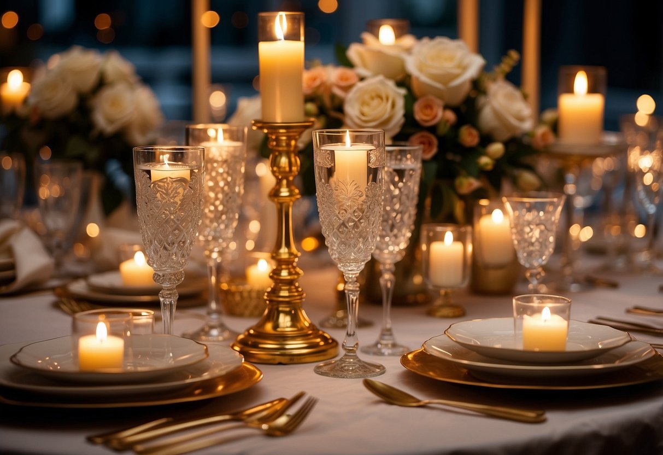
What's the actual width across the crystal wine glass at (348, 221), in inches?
Somewhere near 2.3 in.
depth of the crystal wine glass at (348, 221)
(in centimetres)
Somewhere near 124.3 cm.
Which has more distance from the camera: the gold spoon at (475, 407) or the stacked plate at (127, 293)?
The stacked plate lies farther out.
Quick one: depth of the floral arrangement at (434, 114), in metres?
Estimated at 1.543 m.
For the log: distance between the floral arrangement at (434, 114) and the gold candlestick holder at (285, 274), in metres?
Just about 0.315 m.
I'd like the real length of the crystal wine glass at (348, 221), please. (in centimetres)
It's 23.5 cm long.
